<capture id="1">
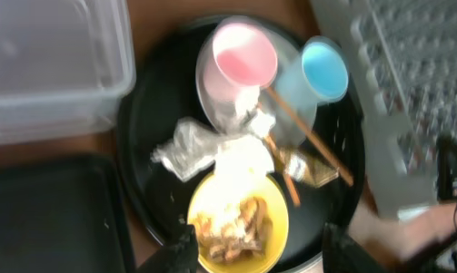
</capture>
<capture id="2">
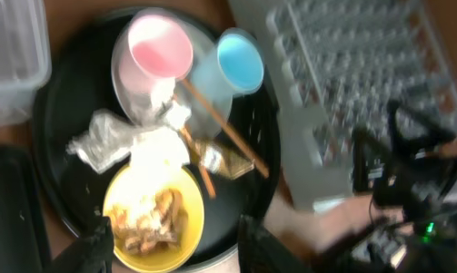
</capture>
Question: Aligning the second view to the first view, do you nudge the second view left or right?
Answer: right

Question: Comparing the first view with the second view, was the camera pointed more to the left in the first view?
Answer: yes

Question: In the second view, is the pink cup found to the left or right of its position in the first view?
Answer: left

